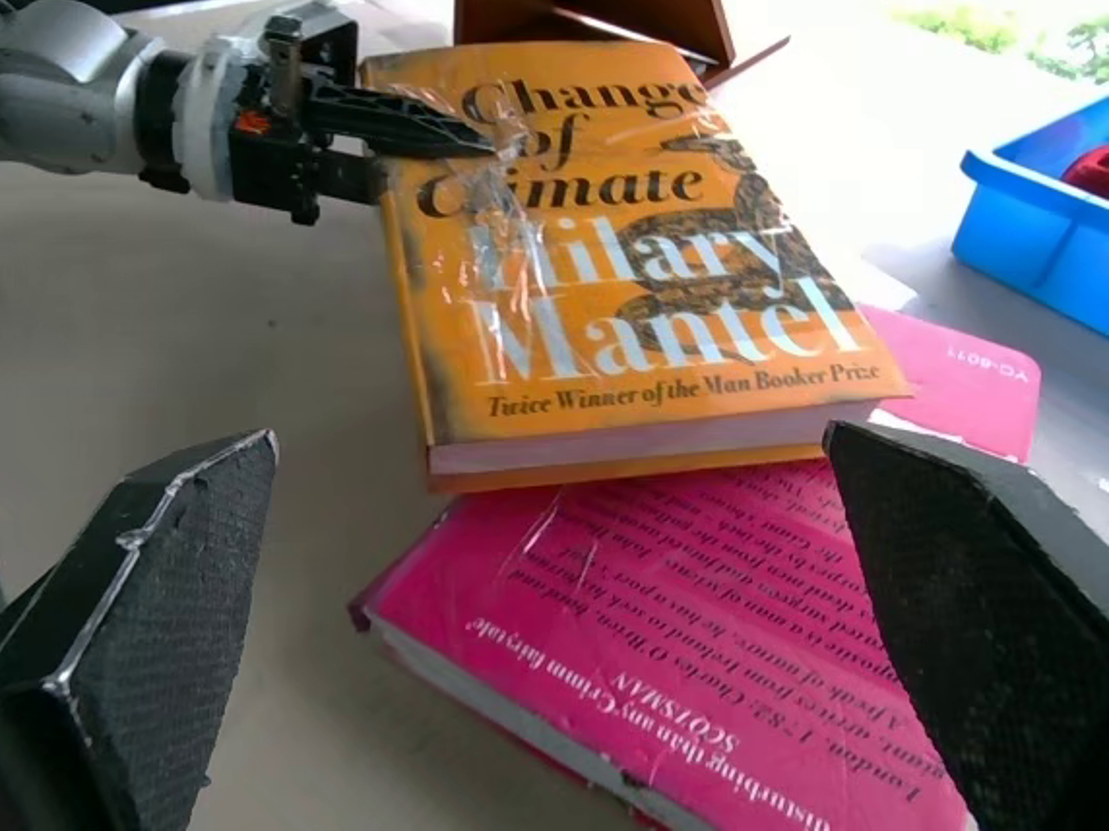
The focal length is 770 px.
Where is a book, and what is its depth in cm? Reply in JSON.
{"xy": [619, 308], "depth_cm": 24.6}
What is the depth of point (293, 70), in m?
0.294
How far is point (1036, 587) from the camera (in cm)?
6.3
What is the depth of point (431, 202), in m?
0.282
